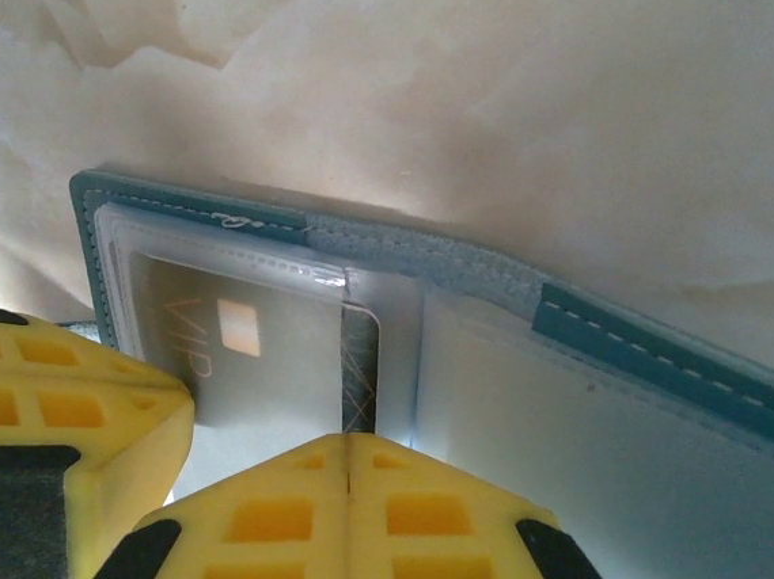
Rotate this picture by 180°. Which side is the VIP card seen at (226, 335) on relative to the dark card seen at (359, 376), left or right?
Right.
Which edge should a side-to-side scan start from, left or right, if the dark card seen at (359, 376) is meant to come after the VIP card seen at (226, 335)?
Left.
